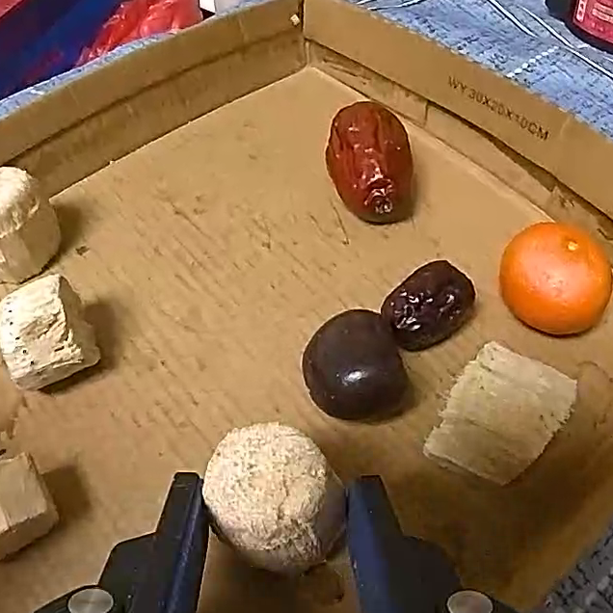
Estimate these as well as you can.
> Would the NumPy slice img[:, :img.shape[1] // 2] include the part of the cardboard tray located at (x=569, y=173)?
no
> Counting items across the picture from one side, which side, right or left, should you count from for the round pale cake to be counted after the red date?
right
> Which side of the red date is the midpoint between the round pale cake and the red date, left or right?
left
